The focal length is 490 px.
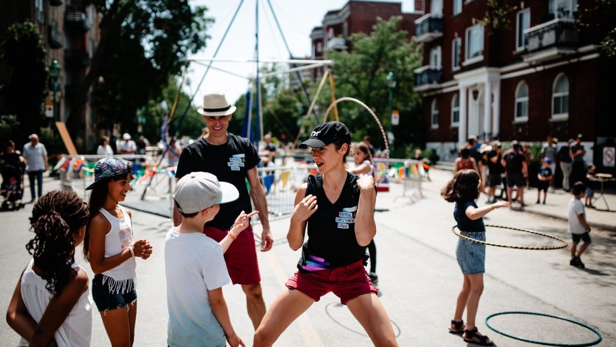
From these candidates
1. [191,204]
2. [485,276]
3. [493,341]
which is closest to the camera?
[191,204]

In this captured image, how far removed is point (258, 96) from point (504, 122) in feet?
63.7

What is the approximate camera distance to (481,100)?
32188 mm

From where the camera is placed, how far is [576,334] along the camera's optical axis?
494 centimetres

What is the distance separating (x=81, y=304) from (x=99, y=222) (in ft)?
2.36

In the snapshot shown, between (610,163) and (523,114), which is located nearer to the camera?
(610,163)

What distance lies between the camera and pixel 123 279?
3453mm

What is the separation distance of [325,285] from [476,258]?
2170 mm

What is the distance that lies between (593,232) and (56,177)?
22.2m

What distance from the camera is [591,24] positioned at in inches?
824

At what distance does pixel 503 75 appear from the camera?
2922cm

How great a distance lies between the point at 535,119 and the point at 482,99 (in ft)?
22.4

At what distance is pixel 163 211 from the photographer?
13156mm

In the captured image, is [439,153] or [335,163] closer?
[335,163]

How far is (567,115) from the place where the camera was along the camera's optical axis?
922 inches

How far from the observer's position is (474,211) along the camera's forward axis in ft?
16.1

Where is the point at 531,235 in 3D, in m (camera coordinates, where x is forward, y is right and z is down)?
(10.74, 4.87, 1.35)

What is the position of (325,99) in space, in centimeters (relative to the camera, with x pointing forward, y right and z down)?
(3994, 145, -604)

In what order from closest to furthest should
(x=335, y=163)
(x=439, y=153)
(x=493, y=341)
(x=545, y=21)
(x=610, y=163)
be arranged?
(x=335, y=163) < (x=493, y=341) < (x=610, y=163) < (x=545, y=21) < (x=439, y=153)

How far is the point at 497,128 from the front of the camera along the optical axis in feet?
95.6

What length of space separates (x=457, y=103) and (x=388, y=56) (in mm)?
7416

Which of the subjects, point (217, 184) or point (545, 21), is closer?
point (217, 184)

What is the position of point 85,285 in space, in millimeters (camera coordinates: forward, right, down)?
(2686, -1215, 612)
